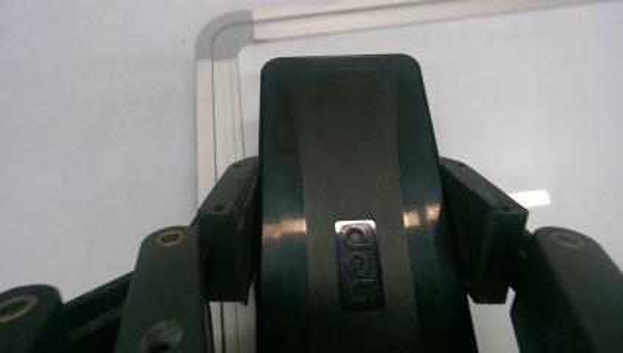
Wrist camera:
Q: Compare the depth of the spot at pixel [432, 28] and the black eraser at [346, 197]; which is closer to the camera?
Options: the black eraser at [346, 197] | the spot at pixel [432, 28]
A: the black eraser at [346, 197]
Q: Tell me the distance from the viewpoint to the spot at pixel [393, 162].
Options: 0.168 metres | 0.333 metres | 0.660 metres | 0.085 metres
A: 0.085 metres
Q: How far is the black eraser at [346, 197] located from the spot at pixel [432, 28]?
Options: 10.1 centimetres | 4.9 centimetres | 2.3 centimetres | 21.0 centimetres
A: 10.1 centimetres
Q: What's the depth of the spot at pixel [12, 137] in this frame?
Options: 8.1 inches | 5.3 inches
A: 5.3 inches
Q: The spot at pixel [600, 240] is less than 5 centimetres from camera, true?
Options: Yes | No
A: No
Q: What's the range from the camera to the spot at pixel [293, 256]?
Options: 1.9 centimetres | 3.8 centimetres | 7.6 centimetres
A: 7.6 centimetres
